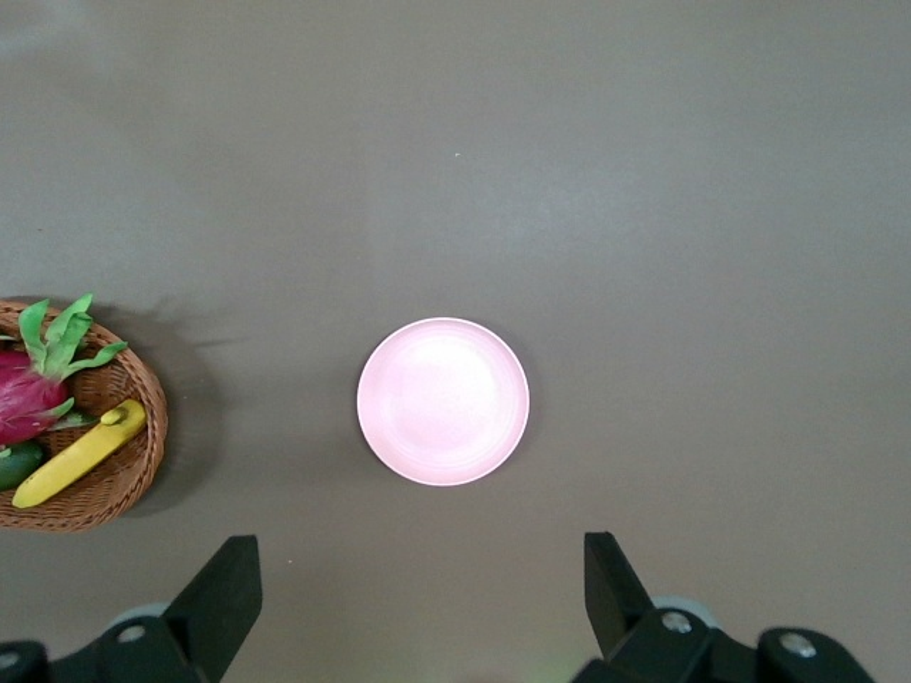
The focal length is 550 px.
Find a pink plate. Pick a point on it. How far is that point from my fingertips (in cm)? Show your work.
Where the fingertips would meet: at (422, 544), depth ≈ 16.4 cm
Pink plate: at (444, 387), depth ≈ 64.7 cm
Ahead = object depth - fingertip depth = 64.7 - 16.4 = 48.3 cm
Right of the fingertips ≈ -0.5 cm
Down from the fingertips ≈ -0.8 cm
Total distance = sqrt(ahead^2 + right^2 + down^2) = sqrt(48.3^2 + (-0.5)^2 + (-0.8)^2) = 48.3 cm
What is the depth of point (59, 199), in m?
0.62
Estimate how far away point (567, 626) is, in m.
0.69
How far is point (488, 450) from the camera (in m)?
0.65
